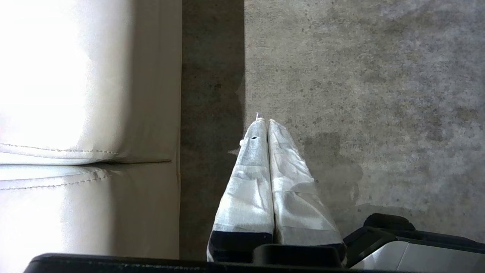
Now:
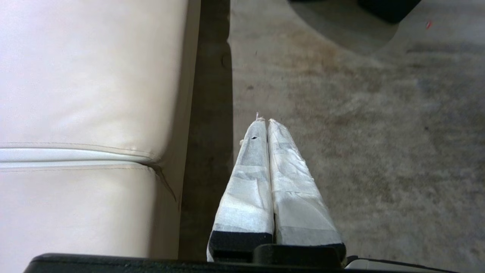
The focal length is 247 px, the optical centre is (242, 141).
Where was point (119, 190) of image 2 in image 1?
[49, 222]
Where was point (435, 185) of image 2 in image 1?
out of view
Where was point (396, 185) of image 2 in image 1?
[450, 119]
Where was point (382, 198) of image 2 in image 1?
[427, 135]
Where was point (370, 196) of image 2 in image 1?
[414, 132]
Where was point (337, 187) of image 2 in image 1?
[373, 121]
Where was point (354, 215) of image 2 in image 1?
[388, 155]
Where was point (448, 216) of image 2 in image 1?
out of view
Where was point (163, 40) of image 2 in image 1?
out of view
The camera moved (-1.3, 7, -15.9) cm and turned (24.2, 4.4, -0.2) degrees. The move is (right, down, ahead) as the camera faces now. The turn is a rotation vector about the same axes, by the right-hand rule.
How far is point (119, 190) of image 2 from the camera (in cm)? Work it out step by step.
Match in image 1: (49, 222)
Lens distortion: small
With the camera's turn undone = (49, 222) rotated by (-24.2, -4.4, 0.2) degrees = (-51, 380)
Parallax in y = 380 - 190 = 190 px
Pixels from centre = 380 - 141 = 239 px
Depth = (focal length × move down - pixels from centre × move ahead) / parallax = (247 × 7 - 239 × (-15.9)) / 190 = (1729 - (-3800.1)) / 190 = 5529.1 / 190 = 29.1 cm
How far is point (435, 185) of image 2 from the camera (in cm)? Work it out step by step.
Match in image 1: out of view, so can't triangulate
Depth ≈ 79.5 cm
